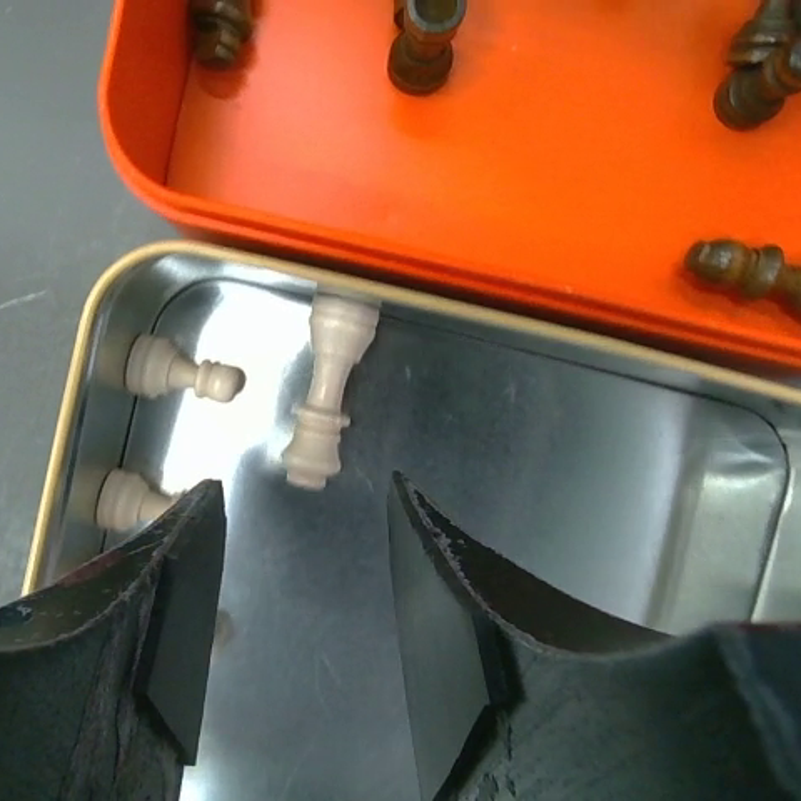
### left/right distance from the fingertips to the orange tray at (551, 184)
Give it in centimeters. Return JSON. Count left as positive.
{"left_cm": -6.6}

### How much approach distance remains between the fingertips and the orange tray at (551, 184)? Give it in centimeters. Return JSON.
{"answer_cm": 8.1}

